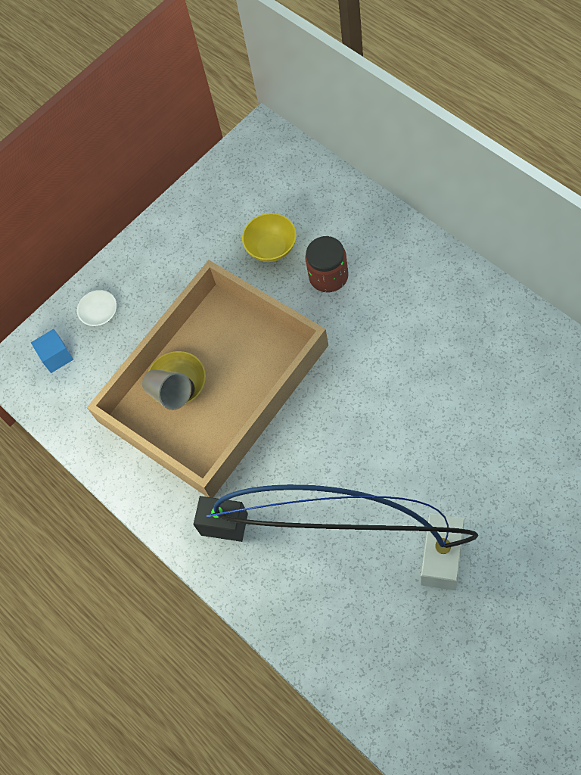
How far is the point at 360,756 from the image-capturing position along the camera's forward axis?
2407mm

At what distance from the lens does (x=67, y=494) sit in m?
2.759

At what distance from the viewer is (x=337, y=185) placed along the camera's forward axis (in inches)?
89.01

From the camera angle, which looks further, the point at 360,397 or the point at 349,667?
the point at 360,397

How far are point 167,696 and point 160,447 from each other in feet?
2.595

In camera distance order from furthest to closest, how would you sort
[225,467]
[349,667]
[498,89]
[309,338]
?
[498,89]
[309,338]
[225,467]
[349,667]

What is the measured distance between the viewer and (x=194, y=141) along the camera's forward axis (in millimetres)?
2682

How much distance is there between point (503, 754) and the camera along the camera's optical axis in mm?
1751

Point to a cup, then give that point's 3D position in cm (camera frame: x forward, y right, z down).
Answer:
(167,387), at (205.6, -24.8, 0.1)

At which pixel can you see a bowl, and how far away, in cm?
(268, 237), 222.1 cm

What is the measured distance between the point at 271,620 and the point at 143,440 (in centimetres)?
42.2

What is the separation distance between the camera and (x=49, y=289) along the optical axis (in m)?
2.605

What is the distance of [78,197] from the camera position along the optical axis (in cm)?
246.5

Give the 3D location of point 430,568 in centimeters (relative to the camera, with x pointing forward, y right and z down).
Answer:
(181.8, 25.0, 32.1)

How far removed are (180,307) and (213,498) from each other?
0.429 meters

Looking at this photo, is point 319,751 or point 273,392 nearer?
point 273,392

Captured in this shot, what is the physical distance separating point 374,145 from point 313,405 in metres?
0.561

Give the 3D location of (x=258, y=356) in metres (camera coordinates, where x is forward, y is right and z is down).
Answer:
(2.108, -0.066, -0.063)

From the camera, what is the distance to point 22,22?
3478mm
